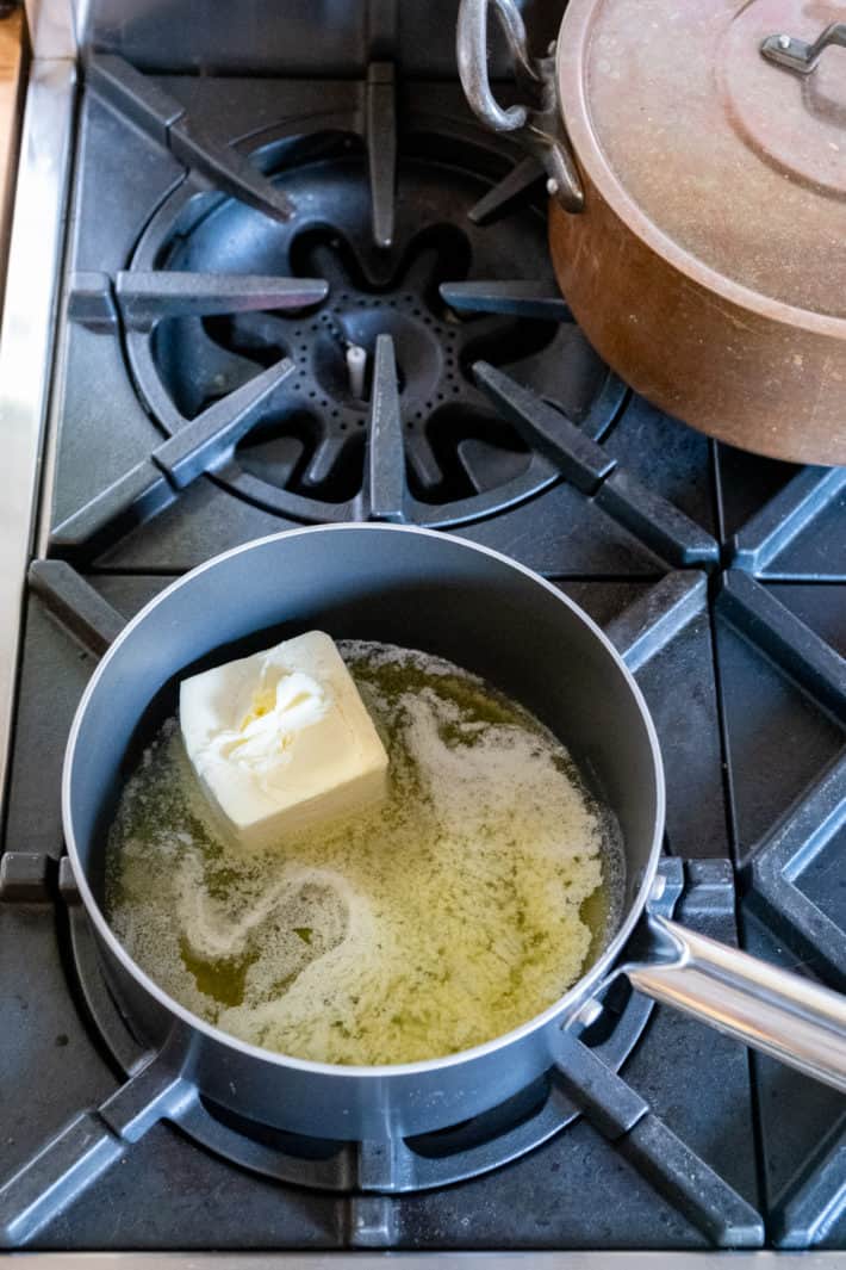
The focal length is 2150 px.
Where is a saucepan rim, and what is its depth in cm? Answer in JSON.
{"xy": [387, 1067], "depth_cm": 62.3}
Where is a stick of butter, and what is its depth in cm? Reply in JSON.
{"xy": [282, 741], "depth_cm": 73.1}
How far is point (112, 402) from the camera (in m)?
0.811
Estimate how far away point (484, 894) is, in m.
0.740
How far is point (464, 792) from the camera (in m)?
0.764
